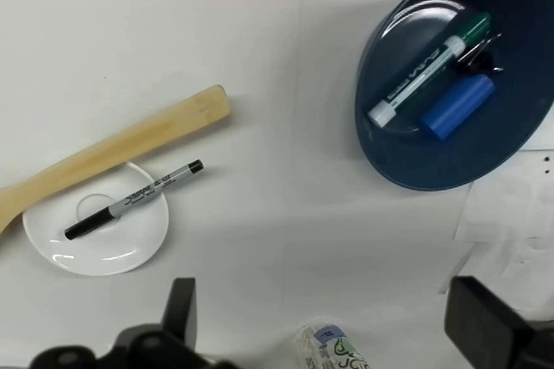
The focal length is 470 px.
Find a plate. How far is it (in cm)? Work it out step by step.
Pixel: (137, 239)
Endpoints: (43, 257), (166, 198)
Apparent size = √((166 − 43)² + (257 − 198)²) = 136 px
Real size ≈ 12.1 cm
Distance = focal length × real size ÷ apparent size = 470 × 12.1 ÷ 136 = 41.8 cm
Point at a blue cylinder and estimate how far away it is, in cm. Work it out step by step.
Pixel: (458, 105)
Endpoints: (445, 92), (469, 116)
Apparent size = √((469 − 445)² + (116 − 92)²) = 34 px
Real size ≈ 2.9 cm
Distance = focal length × real size ÷ apparent size = 470 × 2.9 ÷ 34 = 40.1 cm
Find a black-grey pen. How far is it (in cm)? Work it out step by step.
Pixel: (137, 199)
Endpoints: (66, 237), (202, 164)
Apparent size = √((202 − 66)² + (237 − 164)²) = 154 px
Real size ≈ 13.4 cm
Distance = focal length × real size ÷ apparent size = 470 × 13.4 ÷ 154 = 40.9 cm
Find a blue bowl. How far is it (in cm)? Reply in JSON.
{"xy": [425, 169], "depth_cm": 41.3}
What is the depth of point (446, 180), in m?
0.41
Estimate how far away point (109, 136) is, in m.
0.39
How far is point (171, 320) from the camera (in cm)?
12.8
